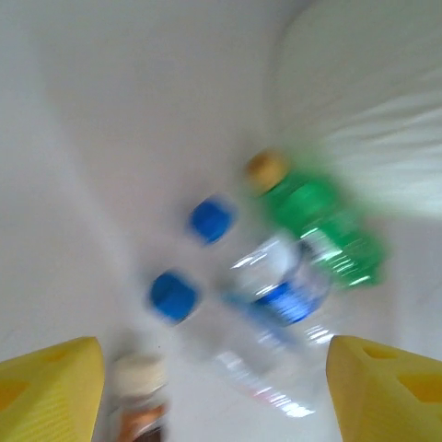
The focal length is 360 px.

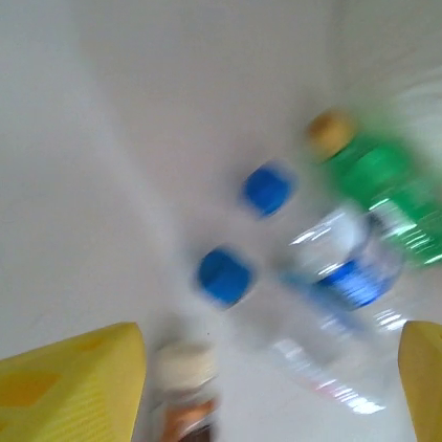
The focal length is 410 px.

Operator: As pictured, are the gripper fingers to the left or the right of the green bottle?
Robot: left
